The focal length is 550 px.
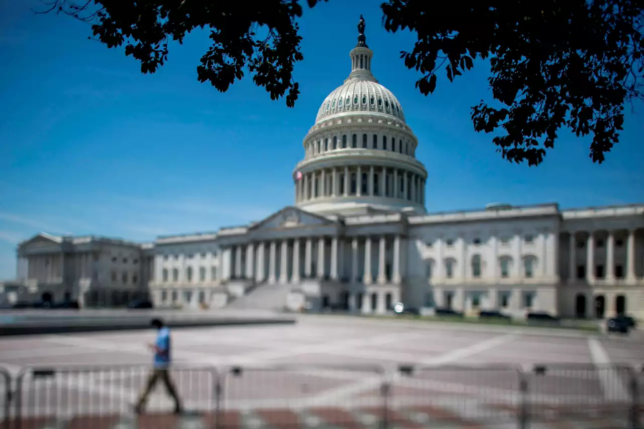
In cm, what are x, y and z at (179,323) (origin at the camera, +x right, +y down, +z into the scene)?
(-1058, 813, 4081)

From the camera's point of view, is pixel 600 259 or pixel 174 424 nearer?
pixel 174 424

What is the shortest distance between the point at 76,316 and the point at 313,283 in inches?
1273

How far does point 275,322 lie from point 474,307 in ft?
116

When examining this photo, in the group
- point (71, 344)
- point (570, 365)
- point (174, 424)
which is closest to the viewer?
point (174, 424)

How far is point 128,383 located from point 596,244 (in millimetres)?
64997

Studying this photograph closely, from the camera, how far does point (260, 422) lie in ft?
37.8

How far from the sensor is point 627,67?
9078mm

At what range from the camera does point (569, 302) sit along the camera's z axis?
67.7m

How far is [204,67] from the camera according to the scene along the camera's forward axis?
930 cm

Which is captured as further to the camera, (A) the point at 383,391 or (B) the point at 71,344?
(B) the point at 71,344

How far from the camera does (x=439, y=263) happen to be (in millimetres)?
75875

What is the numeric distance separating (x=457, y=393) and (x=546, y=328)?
29.6m

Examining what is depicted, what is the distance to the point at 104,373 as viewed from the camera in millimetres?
16156

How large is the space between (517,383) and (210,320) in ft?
105

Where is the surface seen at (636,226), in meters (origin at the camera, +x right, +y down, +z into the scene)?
(36.53, 1.35, 63.75)

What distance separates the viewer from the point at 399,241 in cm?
7794

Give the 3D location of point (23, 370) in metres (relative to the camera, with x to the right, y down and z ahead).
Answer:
(-6.31, 3.30, 11.59)

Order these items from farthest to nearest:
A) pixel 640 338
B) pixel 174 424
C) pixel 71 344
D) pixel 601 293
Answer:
1. pixel 601 293
2. pixel 640 338
3. pixel 71 344
4. pixel 174 424

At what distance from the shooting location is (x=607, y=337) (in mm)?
36188

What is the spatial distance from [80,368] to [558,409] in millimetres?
14664

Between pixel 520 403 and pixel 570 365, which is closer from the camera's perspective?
pixel 520 403

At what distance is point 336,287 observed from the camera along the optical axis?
3095 inches
